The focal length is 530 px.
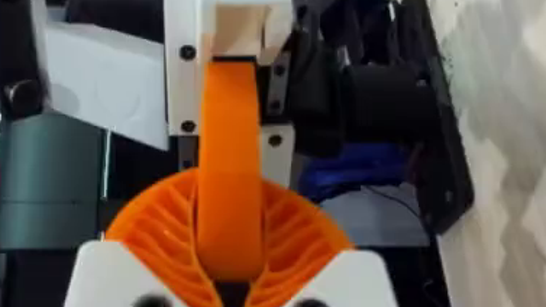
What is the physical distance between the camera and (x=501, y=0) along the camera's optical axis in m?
0.32

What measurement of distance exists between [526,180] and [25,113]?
0.952 ft

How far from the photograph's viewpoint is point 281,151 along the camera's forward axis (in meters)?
0.29

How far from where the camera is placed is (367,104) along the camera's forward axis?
0.39 meters

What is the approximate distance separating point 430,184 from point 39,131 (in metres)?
4.45

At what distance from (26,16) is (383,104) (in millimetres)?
245

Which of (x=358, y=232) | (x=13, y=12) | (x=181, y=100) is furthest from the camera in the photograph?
(x=358, y=232)

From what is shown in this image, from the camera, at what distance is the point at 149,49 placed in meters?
0.29

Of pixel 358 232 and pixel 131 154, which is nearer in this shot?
pixel 358 232

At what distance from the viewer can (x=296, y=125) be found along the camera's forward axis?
369 millimetres

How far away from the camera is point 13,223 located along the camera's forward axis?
4.06 metres

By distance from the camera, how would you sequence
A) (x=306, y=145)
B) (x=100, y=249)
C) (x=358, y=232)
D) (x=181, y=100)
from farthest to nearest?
1. (x=358, y=232)
2. (x=306, y=145)
3. (x=181, y=100)
4. (x=100, y=249)

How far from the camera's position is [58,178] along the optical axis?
422.5cm

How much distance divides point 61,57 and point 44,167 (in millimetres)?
4321

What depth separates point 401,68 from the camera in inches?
16.18

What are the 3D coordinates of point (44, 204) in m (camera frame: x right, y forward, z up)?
(-1.871, 4.151, -0.420)

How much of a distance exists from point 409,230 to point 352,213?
205 mm

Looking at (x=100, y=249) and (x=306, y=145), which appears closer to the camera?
(x=100, y=249)

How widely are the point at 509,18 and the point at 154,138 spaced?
0.21 metres

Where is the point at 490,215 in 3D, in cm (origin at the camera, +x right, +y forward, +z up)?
(12.9, 33.3, -3.7)

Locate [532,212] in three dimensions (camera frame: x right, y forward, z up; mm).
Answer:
(133, 290, -31)

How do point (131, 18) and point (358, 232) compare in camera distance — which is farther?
point (358, 232)

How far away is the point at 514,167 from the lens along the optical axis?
1.006 ft
